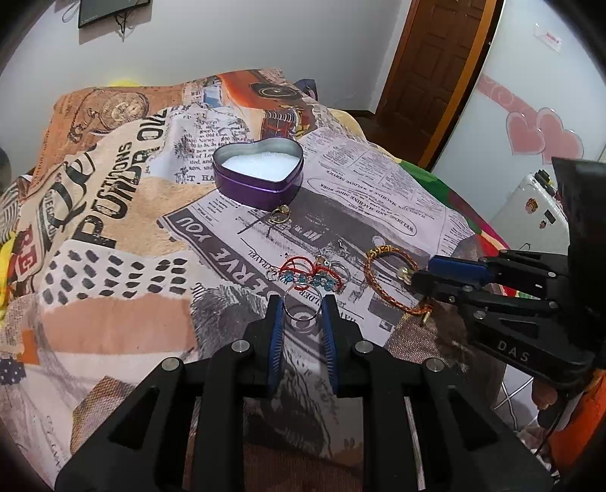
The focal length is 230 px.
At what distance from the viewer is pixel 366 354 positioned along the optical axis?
0.073 m

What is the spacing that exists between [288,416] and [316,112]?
1.632ft

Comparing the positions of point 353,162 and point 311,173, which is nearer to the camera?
point 311,173

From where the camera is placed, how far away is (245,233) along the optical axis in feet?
0.646

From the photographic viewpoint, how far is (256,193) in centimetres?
21.0

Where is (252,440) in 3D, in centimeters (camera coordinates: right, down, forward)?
(-2.4, 9.0, 7.6)

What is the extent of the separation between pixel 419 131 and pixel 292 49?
117.4 centimetres

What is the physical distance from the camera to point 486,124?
733 mm

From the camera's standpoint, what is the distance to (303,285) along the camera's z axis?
16.6 centimetres

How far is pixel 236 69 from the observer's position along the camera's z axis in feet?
3.503

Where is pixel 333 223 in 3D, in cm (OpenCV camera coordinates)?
(2.7, -1.9, 21.2)

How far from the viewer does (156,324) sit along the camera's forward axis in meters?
0.101

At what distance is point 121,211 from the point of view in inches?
6.13

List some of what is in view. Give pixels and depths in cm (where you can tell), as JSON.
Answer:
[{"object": "heart tin", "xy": [258, 174], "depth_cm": 22.2}, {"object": "silver ring", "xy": [302, 307]}]

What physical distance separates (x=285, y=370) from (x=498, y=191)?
1199mm

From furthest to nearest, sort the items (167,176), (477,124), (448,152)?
(448,152)
(477,124)
(167,176)

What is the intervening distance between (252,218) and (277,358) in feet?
0.493

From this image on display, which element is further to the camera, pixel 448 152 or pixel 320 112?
pixel 448 152
